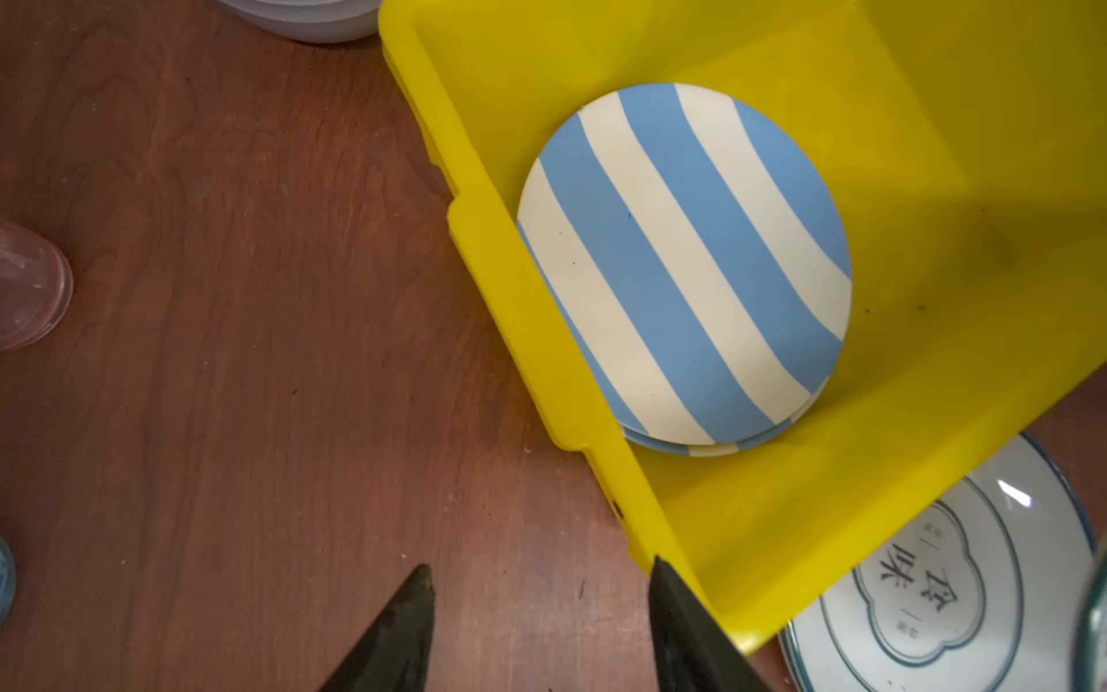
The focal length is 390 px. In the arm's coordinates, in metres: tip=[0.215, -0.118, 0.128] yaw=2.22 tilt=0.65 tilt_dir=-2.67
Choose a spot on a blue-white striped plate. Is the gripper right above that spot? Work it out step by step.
Blue-white striped plate: at (689, 258)
Where the gripper would land: (509, 498)
Gap right in the image ≈ 0.104 m
Gap up in the image ≈ 0.128 m
Image right, in the arm's axes = (cos(yaw), sin(yaw)) = (cos(2.22), sin(2.22)) = (-0.605, 0.797)
Image up, in the arm's axes = (-sin(yaw), cos(yaw)) = (-0.797, -0.605)
Move = gap right × image right + gap up × image up = 0.104 × (-0.605, 0.797) + 0.128 × (-0.797, -0.605) = (-0.165, 0.005) m
Target = tip + move = (0.215, -0.118) + (-0.165, 0.005) = (0.050, -0.113) m
Distance to move = √((-0.165)² + 0.005²) = 0.165 m
Lined up (within 0.02 m)? 0.165 ≥ 0.02, so no
